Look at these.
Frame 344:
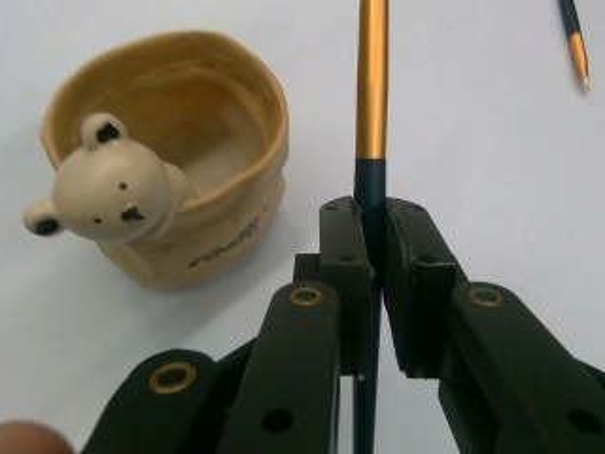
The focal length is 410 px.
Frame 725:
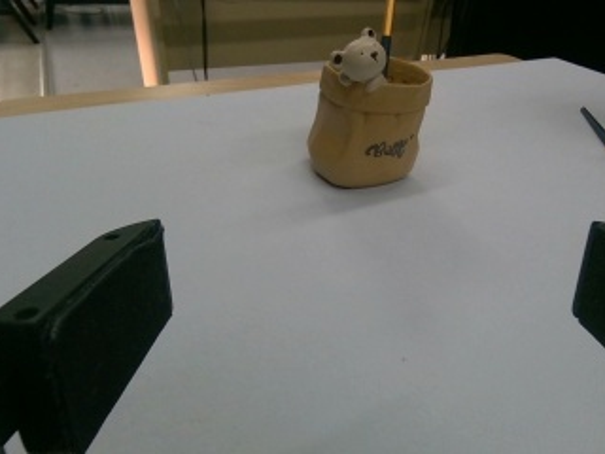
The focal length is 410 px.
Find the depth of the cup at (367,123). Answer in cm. about 27.0 cm
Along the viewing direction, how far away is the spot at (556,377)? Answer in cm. about 18.2 cm
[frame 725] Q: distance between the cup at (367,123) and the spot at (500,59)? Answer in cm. about 57.9 cm
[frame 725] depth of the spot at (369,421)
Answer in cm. about 16.4 cm
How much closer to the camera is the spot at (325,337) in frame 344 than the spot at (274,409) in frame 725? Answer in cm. 10.5 cm
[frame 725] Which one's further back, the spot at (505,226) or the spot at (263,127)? the spot at (263,127)
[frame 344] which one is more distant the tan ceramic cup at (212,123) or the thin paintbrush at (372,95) the tan ceramic cup
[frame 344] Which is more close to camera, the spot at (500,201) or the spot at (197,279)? the spot at (197,279)
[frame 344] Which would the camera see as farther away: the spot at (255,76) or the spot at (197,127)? the spot at (197,127)
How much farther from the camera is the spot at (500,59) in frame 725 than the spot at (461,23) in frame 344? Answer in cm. 44.3 cm
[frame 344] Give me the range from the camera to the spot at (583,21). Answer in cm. about 27.3 cm
